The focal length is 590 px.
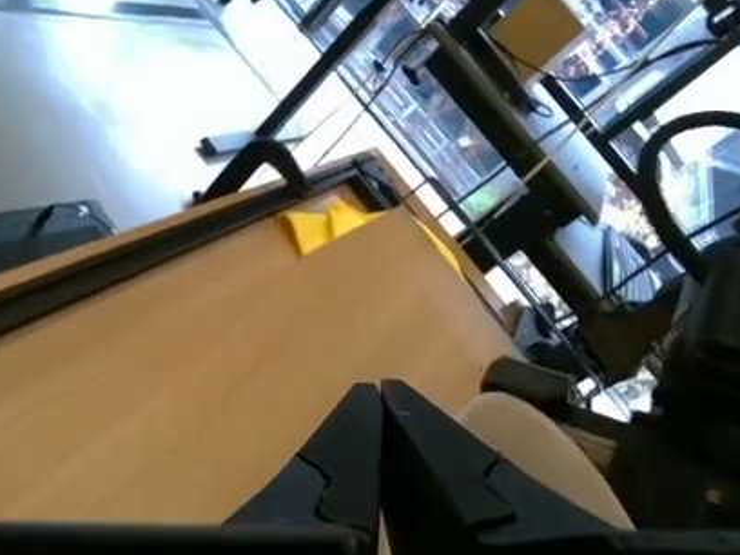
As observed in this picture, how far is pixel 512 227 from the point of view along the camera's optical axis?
1.106 meters

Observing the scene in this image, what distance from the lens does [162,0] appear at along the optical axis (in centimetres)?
274.0

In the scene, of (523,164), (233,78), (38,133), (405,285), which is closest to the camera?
(405,285)

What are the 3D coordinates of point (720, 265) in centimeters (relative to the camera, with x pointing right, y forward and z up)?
(12.4, 22.1, 0.4)

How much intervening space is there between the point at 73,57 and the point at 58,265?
202.0 cm

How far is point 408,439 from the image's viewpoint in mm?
77

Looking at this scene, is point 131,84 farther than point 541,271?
Yes

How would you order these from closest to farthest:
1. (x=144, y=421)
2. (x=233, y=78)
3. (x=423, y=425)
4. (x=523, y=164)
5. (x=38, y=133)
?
(x=423, y=425)
(x=144, y=421)
(x=523, y=164)
(x=38, y=133)
(x=233, y=78)

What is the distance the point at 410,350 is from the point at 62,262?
9.31 inches

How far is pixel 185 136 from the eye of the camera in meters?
2.227

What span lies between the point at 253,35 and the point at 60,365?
307.5 centimetres

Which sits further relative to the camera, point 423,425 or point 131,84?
point 131,84

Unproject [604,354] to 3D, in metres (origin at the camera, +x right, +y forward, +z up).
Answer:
(0.278, 0.726, -0.093)

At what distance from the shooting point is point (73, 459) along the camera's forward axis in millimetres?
167

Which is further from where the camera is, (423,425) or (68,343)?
(68,343)

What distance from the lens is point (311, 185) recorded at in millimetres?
657

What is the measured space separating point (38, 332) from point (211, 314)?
16.7 cm

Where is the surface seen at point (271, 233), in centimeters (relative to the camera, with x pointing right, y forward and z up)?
(-10.0, 58.4, 4.4)

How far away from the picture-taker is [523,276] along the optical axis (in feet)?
3.727

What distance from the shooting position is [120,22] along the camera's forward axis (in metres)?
2.376

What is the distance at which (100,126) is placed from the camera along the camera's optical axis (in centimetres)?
191.1

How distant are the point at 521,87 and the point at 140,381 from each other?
3.433ft

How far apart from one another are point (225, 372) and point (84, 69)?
2.179 meters
